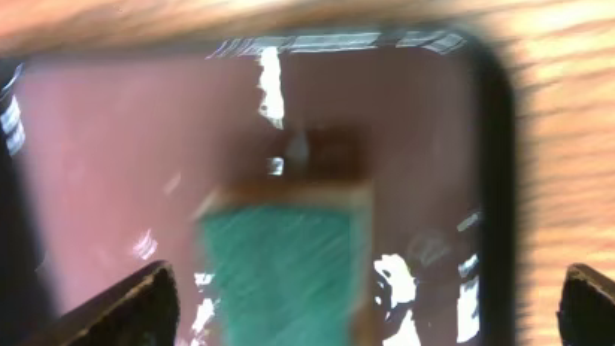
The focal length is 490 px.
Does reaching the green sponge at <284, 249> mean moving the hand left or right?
left
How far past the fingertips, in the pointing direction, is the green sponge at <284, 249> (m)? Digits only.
0.060
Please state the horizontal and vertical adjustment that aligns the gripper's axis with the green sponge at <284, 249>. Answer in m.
0.029 left and 0.041 down
